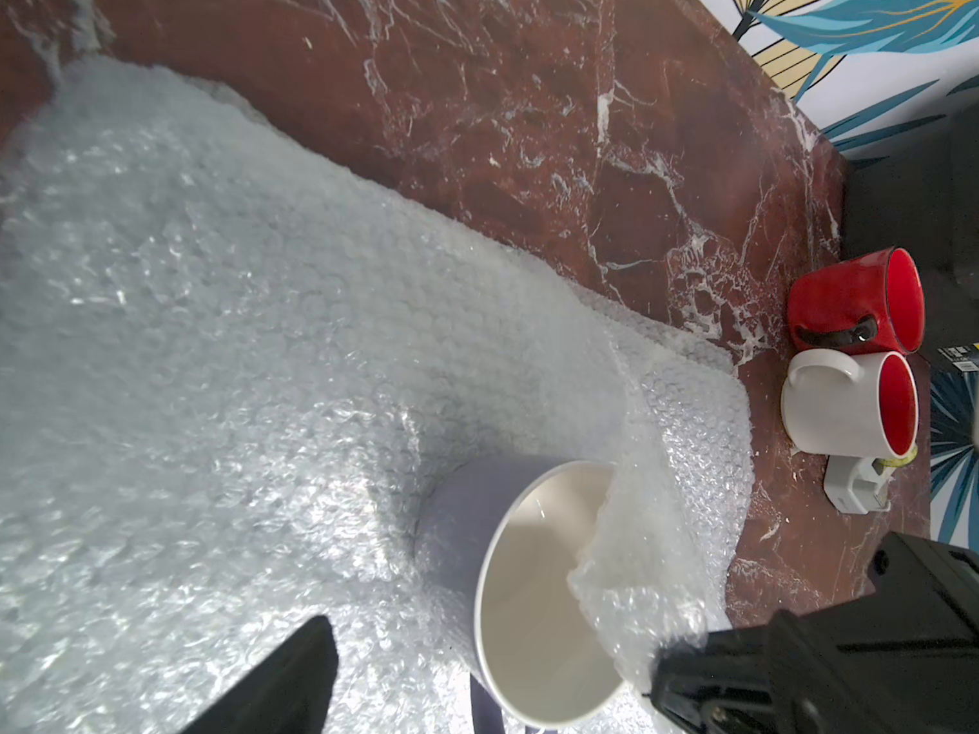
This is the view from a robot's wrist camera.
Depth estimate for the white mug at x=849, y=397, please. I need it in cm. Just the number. 35.7
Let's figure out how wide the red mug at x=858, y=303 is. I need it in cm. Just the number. 8.1
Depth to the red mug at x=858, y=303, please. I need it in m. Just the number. 0.366
